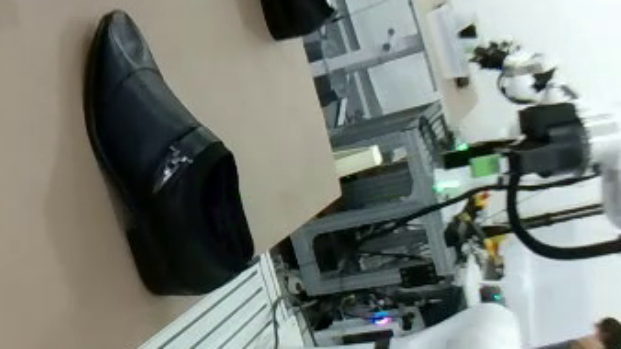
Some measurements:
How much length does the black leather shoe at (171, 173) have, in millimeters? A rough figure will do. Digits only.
266
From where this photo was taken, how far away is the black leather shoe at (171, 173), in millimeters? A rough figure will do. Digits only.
564
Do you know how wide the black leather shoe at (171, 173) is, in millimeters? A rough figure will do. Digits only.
102
